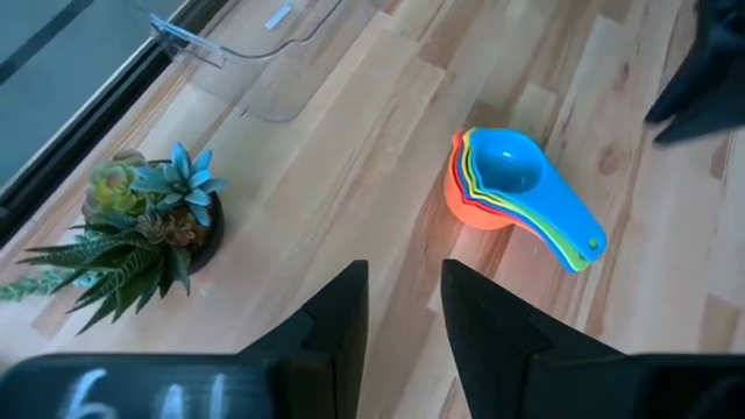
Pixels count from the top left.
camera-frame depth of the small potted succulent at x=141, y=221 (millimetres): 241
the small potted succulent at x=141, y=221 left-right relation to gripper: left
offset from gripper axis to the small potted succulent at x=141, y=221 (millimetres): 161 left, then 32 down
